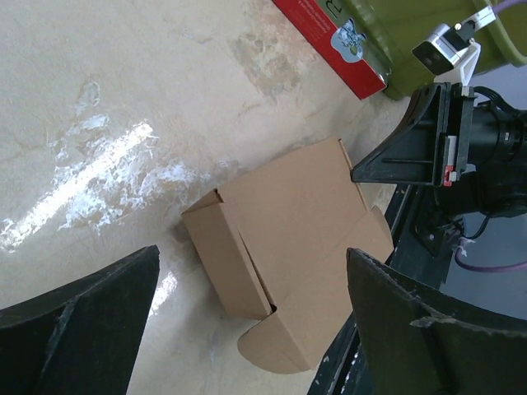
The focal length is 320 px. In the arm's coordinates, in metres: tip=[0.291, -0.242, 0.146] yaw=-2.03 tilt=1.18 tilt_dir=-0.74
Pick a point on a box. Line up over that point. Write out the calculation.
Box: at (273, 232)
Spot straight below the gripper: (162, 265)
Gap right in the image: about 0.060 m
Gap up in the image: about 0.023 m
Image right, in the arm's axes = (cos(yaw), sin(yaw)) = (cos(-2.03), sin(-2.03)) = (-0.443, -0.896)
Image up, in the arm's axes = (-sin(yaw), cos(yaw)) = (0.896, -0.443)
Move = gap right * image right + gap up * image up = 0.060 * (-0.443, -0.896) + 0.023 * (0.896, -0.443) = (-0.006, -0.064) m
Target = tip + move = (0.291, -0.242) + (-0.006, -0.064) = (0.285, -0.306) m
Length of the move = sqrt((-0.006)^2 + (-0.064)^2) = 0.064 m
Already lined up (within 0.02 m)? 0.064 >= 0.02, so no
